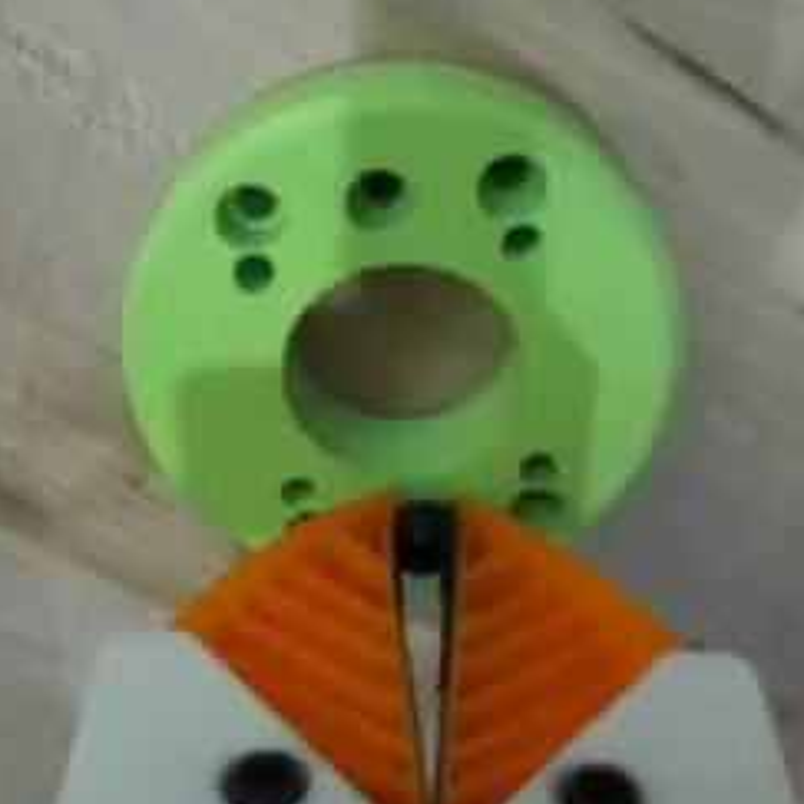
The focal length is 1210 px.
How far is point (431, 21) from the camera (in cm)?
18.0
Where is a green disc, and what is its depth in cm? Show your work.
Position in the image: (398, 167)
Edges: (126, 306), (675, 294)
Span in the image = √((675 - 126)² + (306 - 294)²) = 549 px
Physical span ≈ 8.3 cm
Distance = focal length · physical span / span in the image = 1210 · 8.3 / 549 = 18.3 cm
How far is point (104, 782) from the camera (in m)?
0.14
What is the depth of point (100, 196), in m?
0.20
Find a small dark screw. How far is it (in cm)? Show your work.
Position in the image: (266, 779)
Edges: (220, 784), (306, 784)
Span in the image = 306 - 220 = 86 px
Physical span ≈ 1.0 cm
Distance = focal length · physical span / span in the image = 1210 · 1.0 / 86 = 14.1 cm
